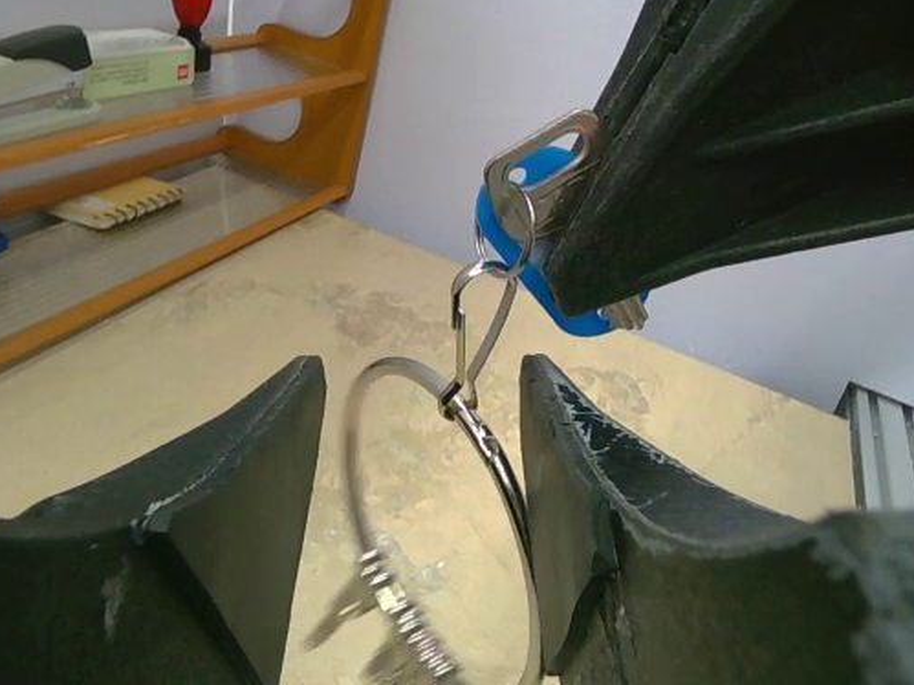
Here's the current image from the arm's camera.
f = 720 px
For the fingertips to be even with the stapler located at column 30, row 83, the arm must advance thirty centimetres.
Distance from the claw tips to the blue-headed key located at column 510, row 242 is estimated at four centimetres.
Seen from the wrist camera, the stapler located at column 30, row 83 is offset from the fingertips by twenty-six centimetres to the left.
